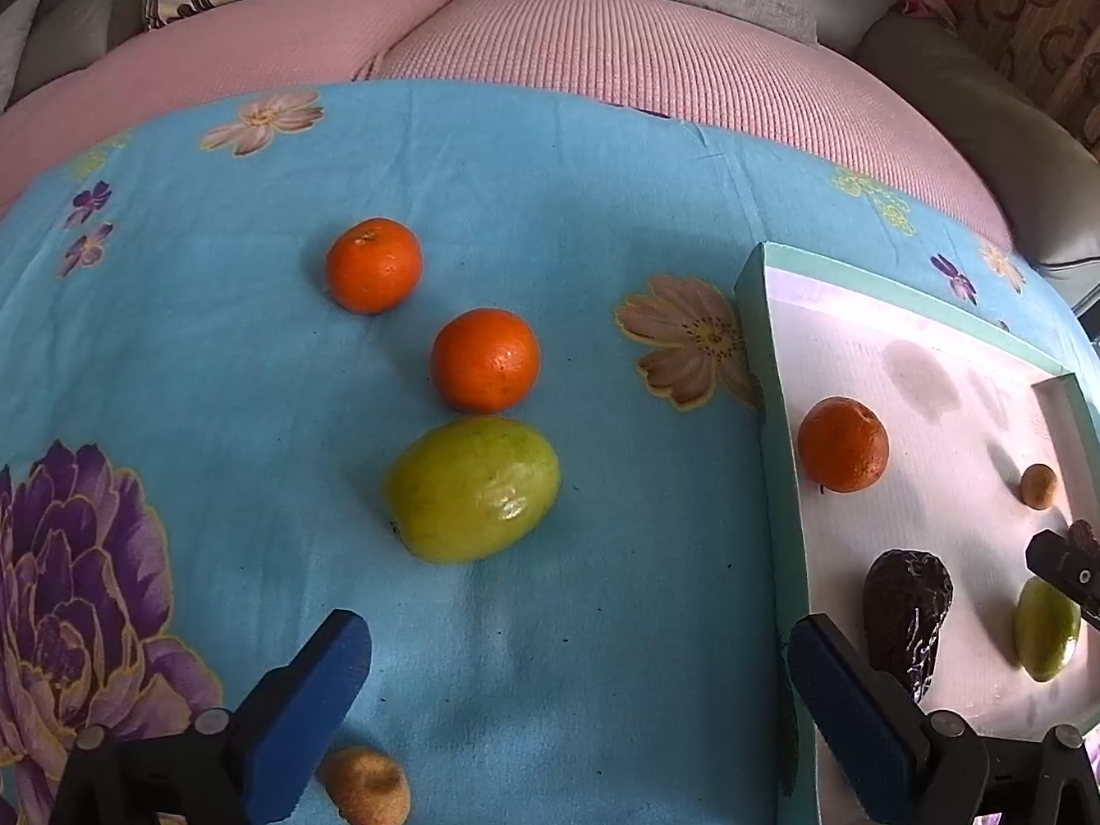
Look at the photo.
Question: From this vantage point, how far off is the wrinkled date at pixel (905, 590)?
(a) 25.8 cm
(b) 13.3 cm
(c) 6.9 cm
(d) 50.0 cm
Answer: (b)

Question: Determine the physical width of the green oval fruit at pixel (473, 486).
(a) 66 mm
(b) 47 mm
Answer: (b)

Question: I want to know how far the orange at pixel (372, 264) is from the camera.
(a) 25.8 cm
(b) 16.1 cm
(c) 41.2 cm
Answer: (b)

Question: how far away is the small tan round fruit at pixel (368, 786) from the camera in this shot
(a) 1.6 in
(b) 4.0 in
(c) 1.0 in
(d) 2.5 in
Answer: (b)

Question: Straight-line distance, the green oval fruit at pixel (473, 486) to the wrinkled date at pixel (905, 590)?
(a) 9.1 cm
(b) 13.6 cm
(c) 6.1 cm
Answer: (b)

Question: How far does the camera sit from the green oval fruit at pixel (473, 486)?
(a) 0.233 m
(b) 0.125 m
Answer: (b)

